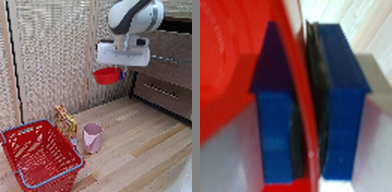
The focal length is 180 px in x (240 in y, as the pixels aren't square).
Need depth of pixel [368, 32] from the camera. 335 millimeters.
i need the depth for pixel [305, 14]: 316 millimeters.
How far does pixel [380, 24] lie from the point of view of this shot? 330 millimeters.
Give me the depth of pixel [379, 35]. 338 millimeters.
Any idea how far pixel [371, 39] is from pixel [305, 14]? 127 millimeters.
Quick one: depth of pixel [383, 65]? 363 millimeters.
